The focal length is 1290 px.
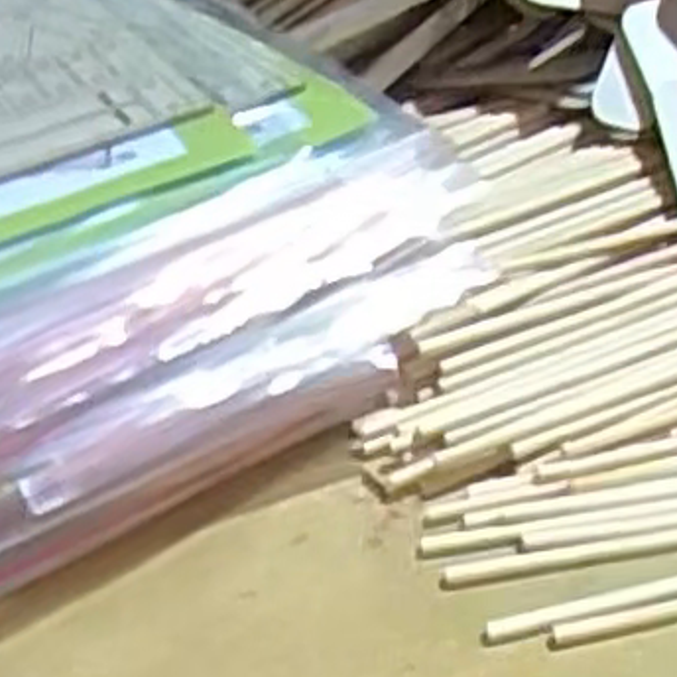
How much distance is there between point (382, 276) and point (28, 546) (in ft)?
0.430

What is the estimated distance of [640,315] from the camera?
1.398ft

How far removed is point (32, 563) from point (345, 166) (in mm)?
148

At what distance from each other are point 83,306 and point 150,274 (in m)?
0.021

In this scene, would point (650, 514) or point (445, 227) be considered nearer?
point (650, 514)

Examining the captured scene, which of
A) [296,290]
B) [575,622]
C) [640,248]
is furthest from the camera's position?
[640,248]

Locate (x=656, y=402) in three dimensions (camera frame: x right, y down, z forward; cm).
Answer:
(10.0, 2.0, 40.4)

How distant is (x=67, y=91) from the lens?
1.428 ft

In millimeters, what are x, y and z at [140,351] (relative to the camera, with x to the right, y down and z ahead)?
(-55, 3, 366)

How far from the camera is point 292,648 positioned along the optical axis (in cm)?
36.4

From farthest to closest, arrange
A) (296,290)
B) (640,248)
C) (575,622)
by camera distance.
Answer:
(640,248) → (296,290) → (575,622)

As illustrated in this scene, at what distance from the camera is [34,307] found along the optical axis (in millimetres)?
359

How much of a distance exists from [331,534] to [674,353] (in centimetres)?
12.5

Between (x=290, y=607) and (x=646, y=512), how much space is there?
0.349ft

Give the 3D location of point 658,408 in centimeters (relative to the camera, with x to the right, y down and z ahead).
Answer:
(10.0, 2.2, 40.3)

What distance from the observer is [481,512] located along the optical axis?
15.25 inches

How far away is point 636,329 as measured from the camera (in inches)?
16.68

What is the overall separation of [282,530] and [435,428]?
0.056 metres

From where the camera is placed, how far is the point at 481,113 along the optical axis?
1.790 feet

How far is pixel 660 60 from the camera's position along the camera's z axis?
0.480 m

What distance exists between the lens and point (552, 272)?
1.435 ft

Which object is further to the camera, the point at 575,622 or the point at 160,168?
the point at 160,168

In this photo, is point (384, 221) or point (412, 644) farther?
point (384, 221)
